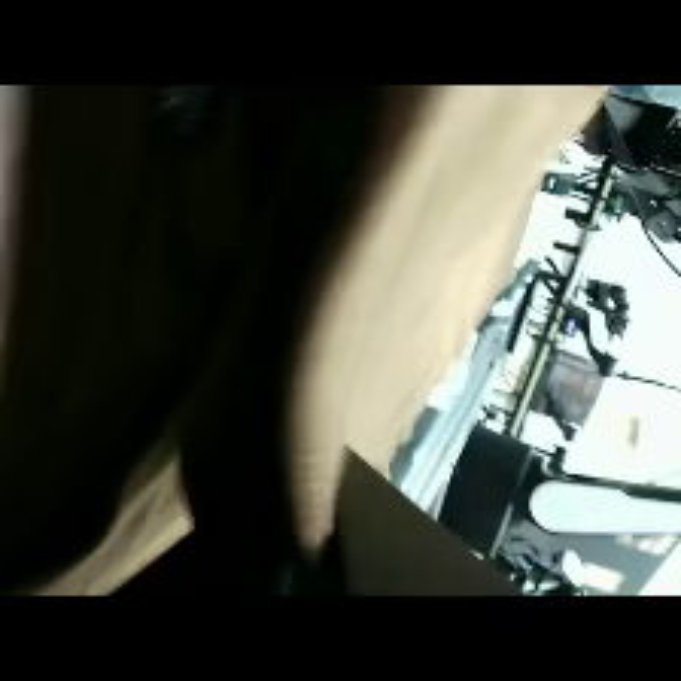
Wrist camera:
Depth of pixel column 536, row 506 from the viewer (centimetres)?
about 77.0 cm
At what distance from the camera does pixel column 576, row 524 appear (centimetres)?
about 77.0 cm
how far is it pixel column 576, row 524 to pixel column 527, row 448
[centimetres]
about 9.3 cm
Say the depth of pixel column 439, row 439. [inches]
about 27.4 in
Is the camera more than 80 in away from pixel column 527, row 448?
no
